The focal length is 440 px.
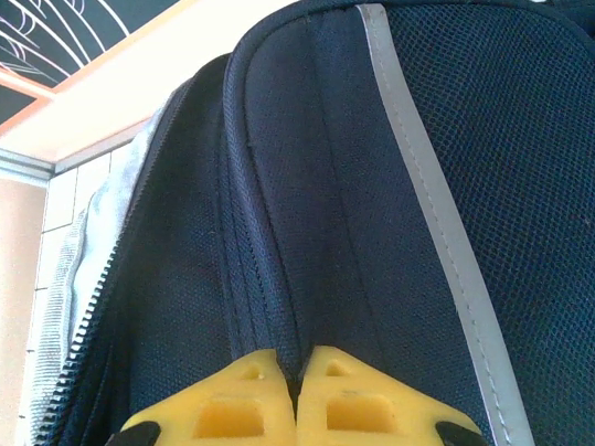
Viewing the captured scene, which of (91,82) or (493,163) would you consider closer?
(493,163)

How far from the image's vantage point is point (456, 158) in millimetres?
138

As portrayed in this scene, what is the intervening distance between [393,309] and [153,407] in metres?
0.078

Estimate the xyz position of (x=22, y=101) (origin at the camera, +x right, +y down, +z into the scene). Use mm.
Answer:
(-389, -173, 598)

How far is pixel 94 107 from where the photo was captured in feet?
1.981

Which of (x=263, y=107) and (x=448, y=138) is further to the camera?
(x=448, y=138)

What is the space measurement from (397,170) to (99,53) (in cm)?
48.7

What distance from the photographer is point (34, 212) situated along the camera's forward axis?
2.610 feet

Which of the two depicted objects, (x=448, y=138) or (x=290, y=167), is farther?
(x=448, y=138)

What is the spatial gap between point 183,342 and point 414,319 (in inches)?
2.58

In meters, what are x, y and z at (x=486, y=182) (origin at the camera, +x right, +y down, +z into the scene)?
(0.059, -0.013, 0.138)

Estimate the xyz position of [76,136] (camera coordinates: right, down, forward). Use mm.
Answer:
(-356, -140, 687)

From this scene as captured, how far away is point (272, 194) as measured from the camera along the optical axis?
109mm

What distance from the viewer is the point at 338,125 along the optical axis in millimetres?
133

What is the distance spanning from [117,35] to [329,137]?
1.437ft

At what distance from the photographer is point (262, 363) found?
8.3cm

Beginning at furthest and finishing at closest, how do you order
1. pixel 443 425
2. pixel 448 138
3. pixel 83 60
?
pixel 83 60, pixel 448 138, pixel 443 425

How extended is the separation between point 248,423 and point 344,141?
8.7cm

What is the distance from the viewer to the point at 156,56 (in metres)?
0.499

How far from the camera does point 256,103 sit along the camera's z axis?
11.5cm

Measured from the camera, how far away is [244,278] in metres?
0.114

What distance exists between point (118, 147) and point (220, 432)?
0.657 meters

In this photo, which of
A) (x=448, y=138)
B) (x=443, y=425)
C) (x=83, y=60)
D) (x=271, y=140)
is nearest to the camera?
(x=443, y=425)
